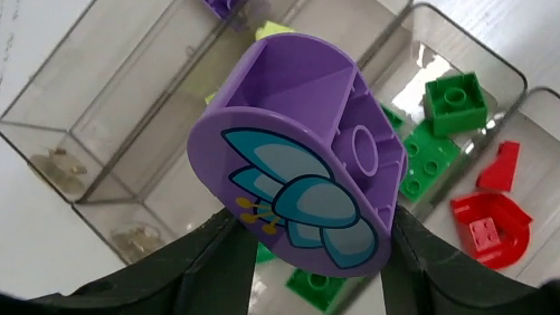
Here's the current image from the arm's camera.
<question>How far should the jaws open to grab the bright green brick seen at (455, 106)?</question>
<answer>3.4 cm</answer>
